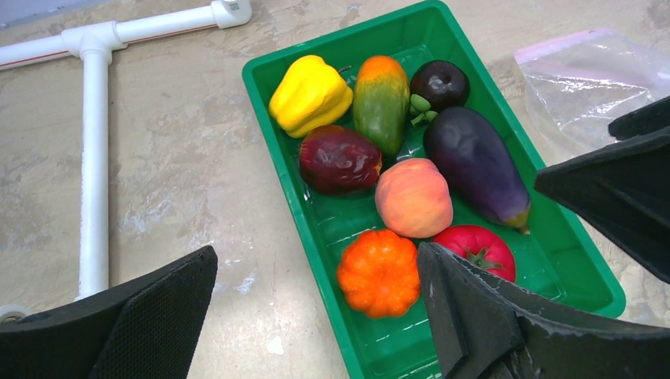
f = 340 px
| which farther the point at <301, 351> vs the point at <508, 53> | the point at <508, 53> |
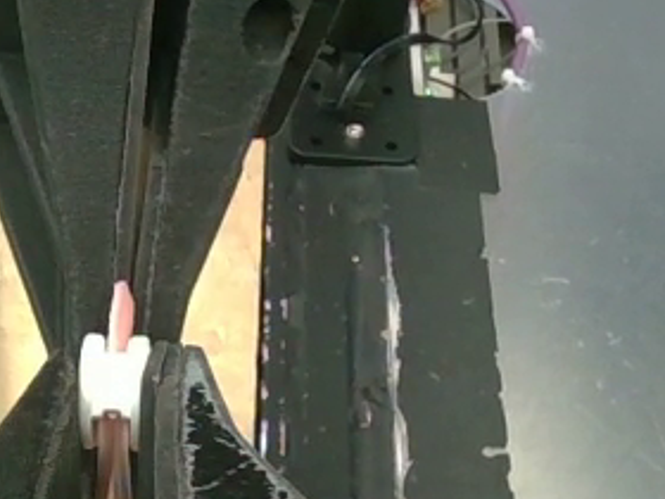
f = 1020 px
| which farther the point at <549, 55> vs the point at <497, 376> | the point at <549, 55> |
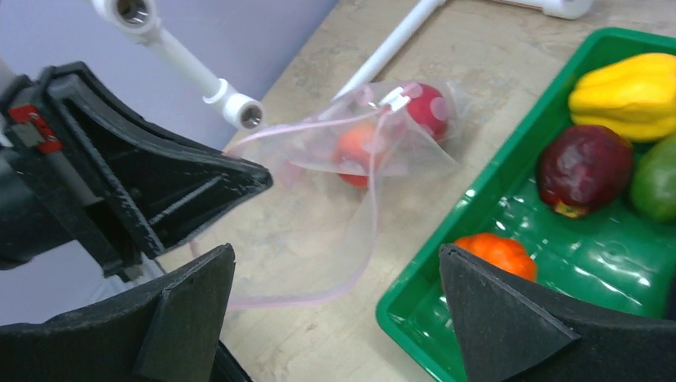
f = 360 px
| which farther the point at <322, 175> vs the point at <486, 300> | the point at <322, 175> |
